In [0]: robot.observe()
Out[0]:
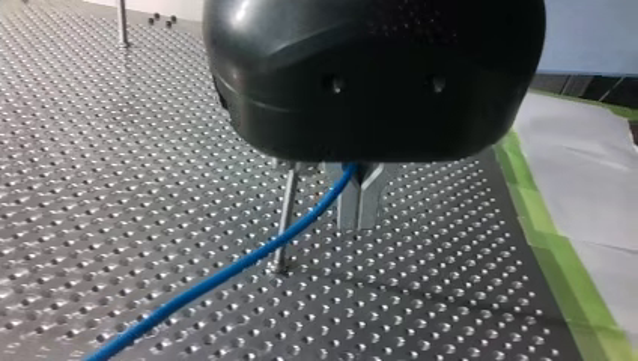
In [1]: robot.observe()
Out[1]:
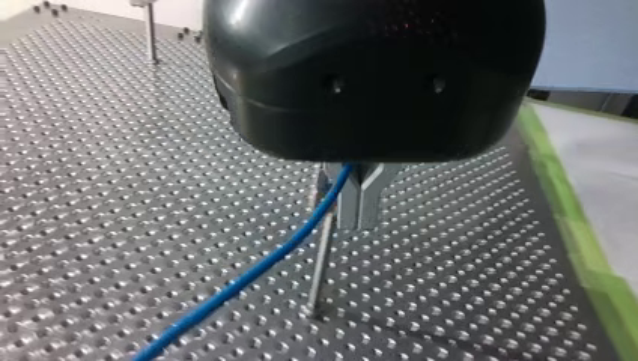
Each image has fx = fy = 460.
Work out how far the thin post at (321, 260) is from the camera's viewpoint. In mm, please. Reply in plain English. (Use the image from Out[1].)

From the look of it, the thin post at (321, 260) is 328 millimeters from the camera.

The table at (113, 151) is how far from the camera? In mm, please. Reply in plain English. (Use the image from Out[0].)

The camera is separated from the table at (113, 151) by 478 millimeters.

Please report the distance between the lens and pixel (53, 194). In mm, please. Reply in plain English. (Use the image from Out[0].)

The camera is separated from pixel (53, 194) by 411 millimeters.

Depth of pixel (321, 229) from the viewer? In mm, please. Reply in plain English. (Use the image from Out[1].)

Pixel (321, 229) has a depth from the camera of 439 millimeters.

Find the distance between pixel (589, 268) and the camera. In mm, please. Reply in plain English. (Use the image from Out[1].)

Relative to the camera, pixel (589, 268) sits at a depth of 458 millimeters.

